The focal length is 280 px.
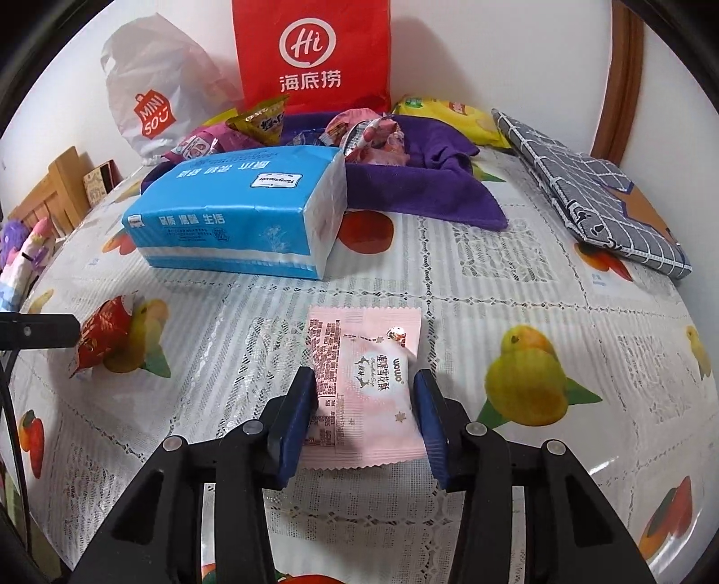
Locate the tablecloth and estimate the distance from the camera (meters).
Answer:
(517,279), 0.168 meters

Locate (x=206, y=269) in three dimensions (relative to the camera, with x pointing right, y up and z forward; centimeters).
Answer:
(-11.2, 2.6, 17.2)

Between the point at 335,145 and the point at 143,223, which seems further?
the point at 335,145

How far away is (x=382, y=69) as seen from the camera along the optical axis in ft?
0.889

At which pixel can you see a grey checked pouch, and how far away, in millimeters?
(589, 193), 231 millimeters

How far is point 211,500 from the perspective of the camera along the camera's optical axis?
0.084 meters

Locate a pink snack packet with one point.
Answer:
(366, 382)

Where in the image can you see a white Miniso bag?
(153,90)

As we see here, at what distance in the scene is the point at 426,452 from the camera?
90 millimetres

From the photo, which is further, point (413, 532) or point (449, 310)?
point (449, 310)

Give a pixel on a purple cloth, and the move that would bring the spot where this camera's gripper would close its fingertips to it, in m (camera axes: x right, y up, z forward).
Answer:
(418,180), offset (0.039, 0.130, 0.060)

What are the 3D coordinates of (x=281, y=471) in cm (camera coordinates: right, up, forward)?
(-2.2, -4.5, 6.2)

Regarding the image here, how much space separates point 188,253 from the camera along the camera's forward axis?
15.7 cm

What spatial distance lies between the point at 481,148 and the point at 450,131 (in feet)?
0.264

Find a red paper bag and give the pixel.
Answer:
[312,54]

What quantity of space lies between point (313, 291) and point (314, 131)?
0.277 metres

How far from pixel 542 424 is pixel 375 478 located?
3.30 inches

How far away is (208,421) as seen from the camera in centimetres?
10.8

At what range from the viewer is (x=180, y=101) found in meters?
0.270

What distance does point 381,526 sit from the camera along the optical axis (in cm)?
8.3

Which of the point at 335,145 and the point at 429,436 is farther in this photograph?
the point at 335,145

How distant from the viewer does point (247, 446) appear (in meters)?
0.065

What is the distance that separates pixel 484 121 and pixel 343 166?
1.040 ft
